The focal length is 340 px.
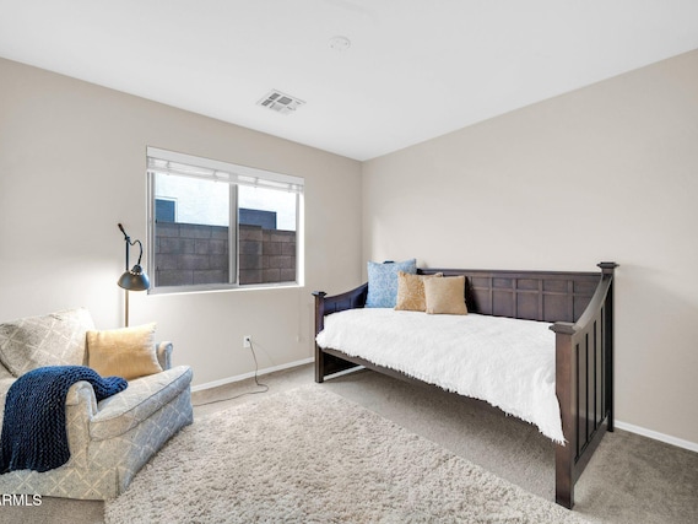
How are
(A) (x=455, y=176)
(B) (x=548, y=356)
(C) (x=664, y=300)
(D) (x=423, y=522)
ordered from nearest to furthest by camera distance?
(D) (x=423, y=522) < (B) (x=548, y=356) < (C) (x=664, y=300) < (A) (x=455, y=176)

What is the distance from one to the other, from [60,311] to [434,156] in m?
3.37

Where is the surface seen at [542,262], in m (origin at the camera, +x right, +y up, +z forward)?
(1.54, 0.00, 2.68)

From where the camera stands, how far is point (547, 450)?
2.01 meters

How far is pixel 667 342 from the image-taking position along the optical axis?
2106mm

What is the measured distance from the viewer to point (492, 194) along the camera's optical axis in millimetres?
2994

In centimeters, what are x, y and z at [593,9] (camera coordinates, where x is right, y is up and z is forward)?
(123, 127, 171)

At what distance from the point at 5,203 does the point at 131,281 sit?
884 millimetres

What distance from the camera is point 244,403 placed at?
2.63 m

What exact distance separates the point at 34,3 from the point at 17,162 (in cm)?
99

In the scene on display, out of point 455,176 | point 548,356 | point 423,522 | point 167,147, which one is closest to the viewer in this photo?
point 423,522

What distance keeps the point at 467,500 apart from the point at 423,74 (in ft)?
8.22

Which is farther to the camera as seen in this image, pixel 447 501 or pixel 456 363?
pixel 456 363

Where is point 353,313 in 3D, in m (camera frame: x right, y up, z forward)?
(0.04, -0.46, 3.03)

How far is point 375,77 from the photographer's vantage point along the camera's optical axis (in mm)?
2339

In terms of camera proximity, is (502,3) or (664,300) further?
(664,300)

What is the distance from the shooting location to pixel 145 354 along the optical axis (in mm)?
2108

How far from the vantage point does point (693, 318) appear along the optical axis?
2.02 meters

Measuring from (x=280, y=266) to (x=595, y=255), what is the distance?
2757 mm

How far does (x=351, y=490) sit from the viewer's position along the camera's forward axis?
165cm

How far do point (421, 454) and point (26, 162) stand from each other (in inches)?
121

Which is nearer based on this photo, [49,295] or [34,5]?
[34,5]

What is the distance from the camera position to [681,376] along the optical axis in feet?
6.76
